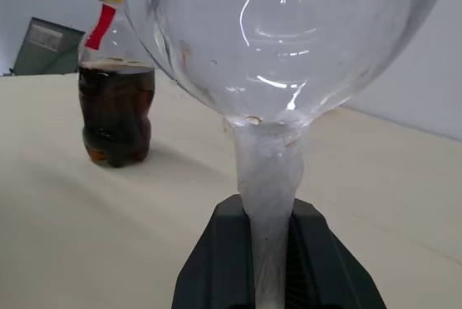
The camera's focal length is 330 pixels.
Relative to the bottle at column 116, row 75, is the camera's pointing error a rightward one?
A) no
B) yes

B) yes

If the dark drink had to be moved to sit on the centre marker, should it go right or left?
A) right
B) left

A) right

